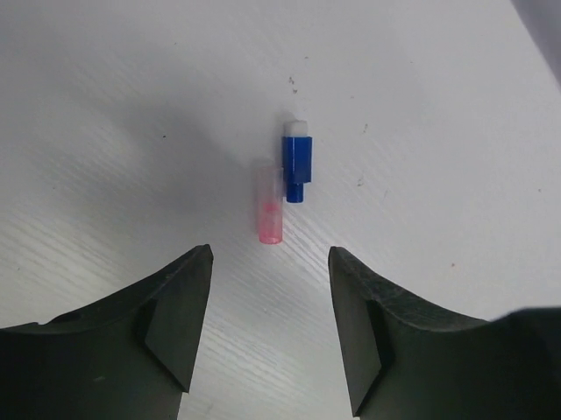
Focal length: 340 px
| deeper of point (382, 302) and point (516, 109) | point (516, 109) |
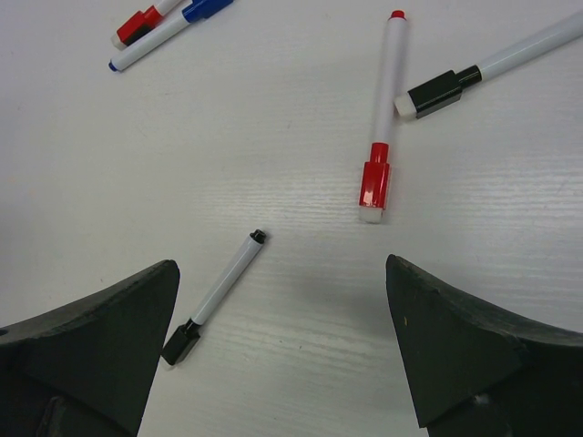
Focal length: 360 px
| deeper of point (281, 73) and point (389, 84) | point (281, 73) |
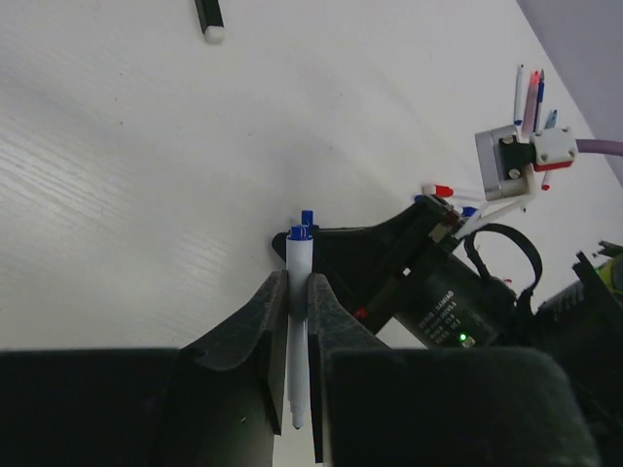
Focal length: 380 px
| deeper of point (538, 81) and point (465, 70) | point (538, 81) |
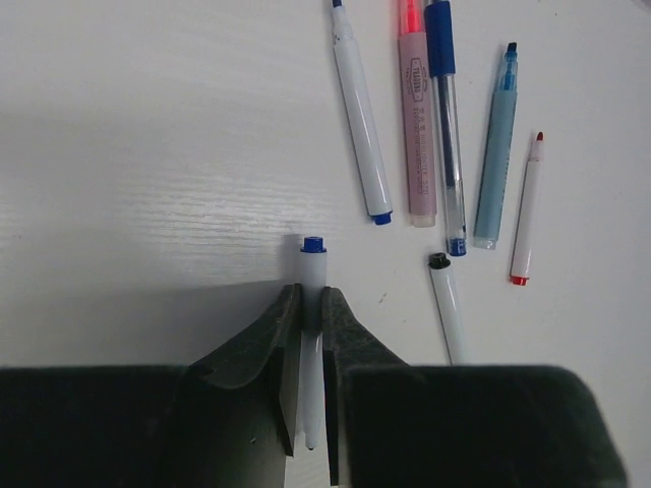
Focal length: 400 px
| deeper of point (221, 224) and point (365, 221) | point (365, 221) |
